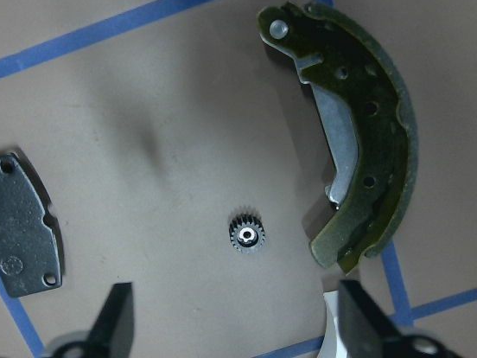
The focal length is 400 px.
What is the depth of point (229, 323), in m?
0.270
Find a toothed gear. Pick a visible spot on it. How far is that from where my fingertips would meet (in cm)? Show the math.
Where the fingertips would meet: pixel (233, 295), depth ~ 16.0 cm
Toothed gear: pixel (247, 236), depth ~ 25.1 cm
Forward = object depth - fingertip depth = 25.1 - 16.0 = 9.1 cm
Right of the fingertips ~ 1.6 cm
Down from the fingertips ~ -0.5 cm
Total distance = sqrt(forward**2 + right**2 + down**2) = sqrt(9.1**2 + 1.6**2 + (-0.5)**2) = 9.3 cm
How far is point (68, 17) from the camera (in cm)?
22.1
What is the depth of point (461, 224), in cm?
25.5
